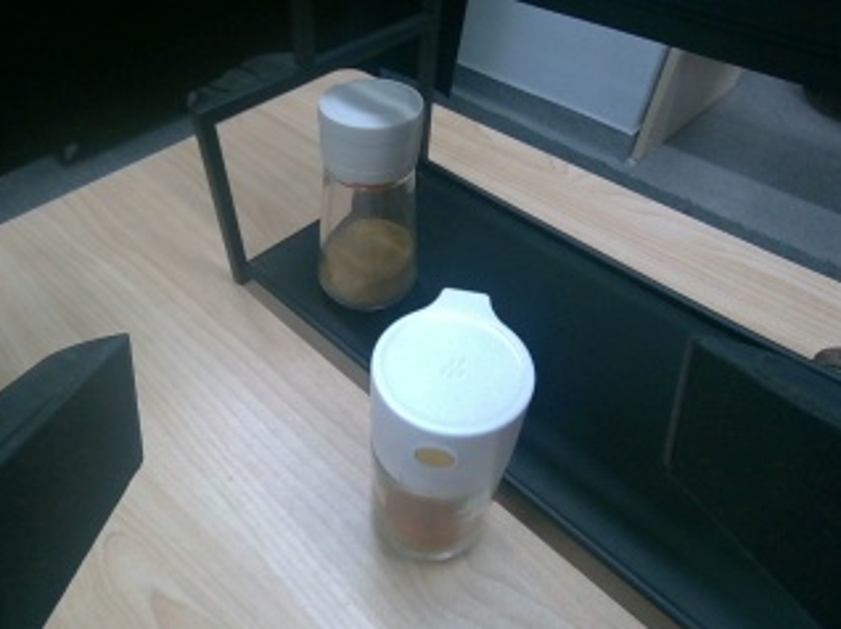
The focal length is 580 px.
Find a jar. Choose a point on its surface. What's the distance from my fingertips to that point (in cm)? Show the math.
Where the fingertips would meet: at (396, 351), depth ≈ 11.2 cm
Jar: at (445, 424), depth ≈ 21.9 cm
Ahead = object depth - fingertip depth = 21.9 - 11.2 = 10.7 cm
Right of the fingertips ≈ 2.7 cm
Down from the fingertips ≈ 3.4 cm
Straight-line distance = √(ahead² + right² + down²) = √(10.7² + 2.7² + 3.4²) = 11.5 cm
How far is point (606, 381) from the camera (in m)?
0.38
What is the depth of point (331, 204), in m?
0.36
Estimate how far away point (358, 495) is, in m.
0.34
